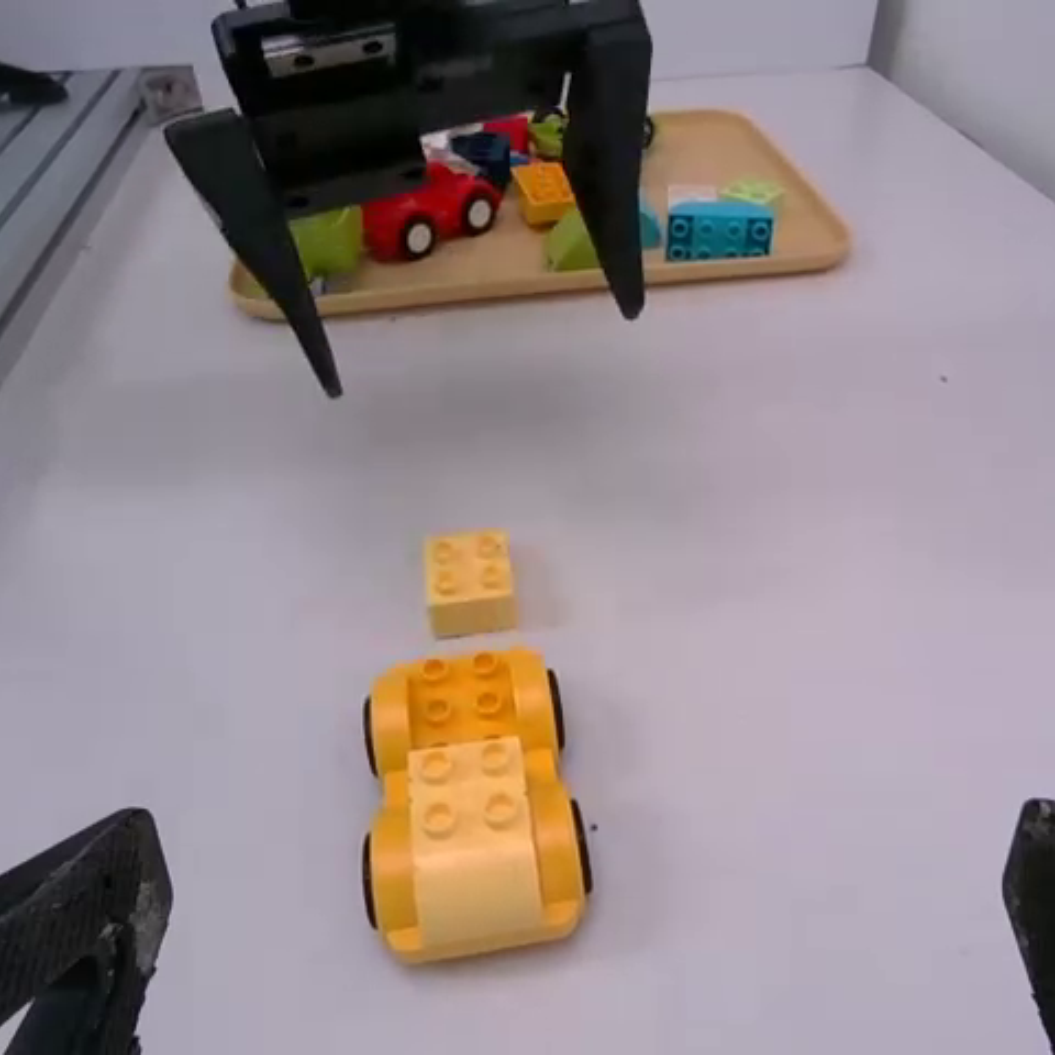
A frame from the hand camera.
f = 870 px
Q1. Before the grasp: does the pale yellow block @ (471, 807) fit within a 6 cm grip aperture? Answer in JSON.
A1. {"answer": true}

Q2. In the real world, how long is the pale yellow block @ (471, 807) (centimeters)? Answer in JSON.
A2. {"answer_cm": 5.2}

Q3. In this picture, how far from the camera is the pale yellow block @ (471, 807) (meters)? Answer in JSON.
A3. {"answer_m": 0.228}

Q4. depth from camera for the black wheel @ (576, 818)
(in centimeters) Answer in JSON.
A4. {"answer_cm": 24.1}

